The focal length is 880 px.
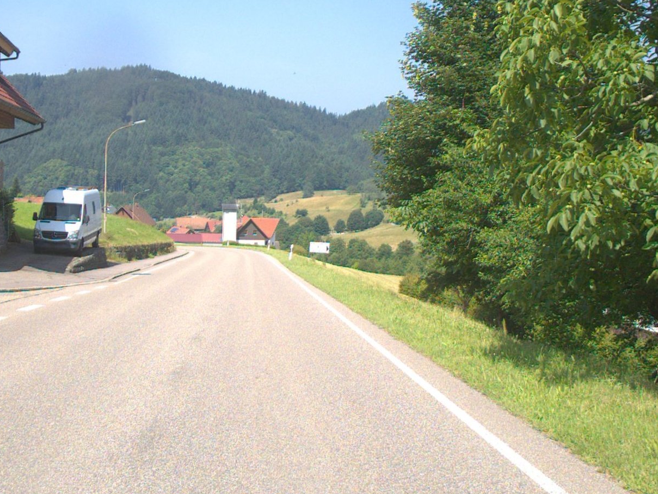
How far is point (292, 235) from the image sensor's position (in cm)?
5448

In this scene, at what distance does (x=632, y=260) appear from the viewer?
39.6ft

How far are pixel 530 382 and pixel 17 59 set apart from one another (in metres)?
31.4

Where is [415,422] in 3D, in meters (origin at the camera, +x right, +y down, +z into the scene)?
(0.72, 1.41, 7.50)

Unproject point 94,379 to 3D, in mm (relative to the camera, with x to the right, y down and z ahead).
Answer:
(-2471, 1339, 9147)

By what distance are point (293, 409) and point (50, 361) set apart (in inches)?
154

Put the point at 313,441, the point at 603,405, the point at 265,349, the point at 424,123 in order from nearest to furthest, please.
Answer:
the point at 313,441
the point at 603,405
the point at 265,349
the point at 424,123

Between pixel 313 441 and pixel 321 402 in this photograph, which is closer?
pixel 313 441

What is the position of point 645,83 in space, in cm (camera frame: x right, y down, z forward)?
(340, -168, 973)

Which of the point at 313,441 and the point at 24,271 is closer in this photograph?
the point at 313,441

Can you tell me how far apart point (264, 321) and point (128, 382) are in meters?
6.88

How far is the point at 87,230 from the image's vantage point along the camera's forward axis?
37.2 metres

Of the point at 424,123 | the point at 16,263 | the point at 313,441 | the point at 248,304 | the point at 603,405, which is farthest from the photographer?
the point at 16,263

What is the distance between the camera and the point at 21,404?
25.6 ft

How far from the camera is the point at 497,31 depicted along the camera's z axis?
10.6m

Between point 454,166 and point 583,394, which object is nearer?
point 583,394

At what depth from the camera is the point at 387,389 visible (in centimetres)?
907

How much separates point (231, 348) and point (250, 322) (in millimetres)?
3522

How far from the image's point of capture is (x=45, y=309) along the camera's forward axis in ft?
55.5

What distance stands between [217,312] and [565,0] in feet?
36.4

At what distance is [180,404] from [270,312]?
985 cm

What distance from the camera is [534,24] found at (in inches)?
321

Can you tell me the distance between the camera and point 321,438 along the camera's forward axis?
6702mm
